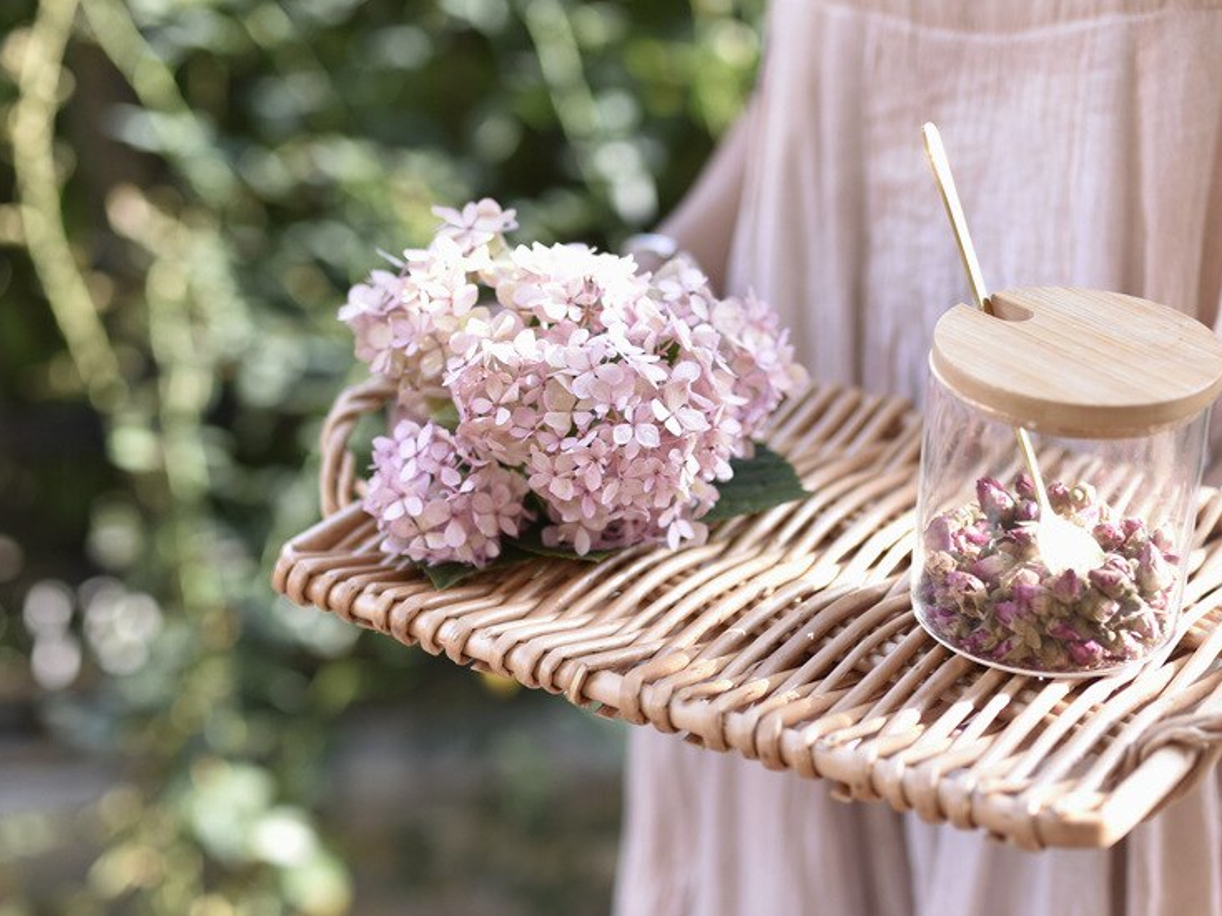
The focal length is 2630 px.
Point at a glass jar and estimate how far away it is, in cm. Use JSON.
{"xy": [1088, 464], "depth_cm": 80.8}
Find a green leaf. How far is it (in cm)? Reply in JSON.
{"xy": [504, 561], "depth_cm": 85.2}
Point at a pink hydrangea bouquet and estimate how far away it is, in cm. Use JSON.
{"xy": [562, 399], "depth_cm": 82.1}
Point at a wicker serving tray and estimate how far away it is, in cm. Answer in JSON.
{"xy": [857, 635], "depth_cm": 81.7}
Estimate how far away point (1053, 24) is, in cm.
93.2
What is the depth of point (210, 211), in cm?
161.9
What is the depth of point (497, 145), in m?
1.653
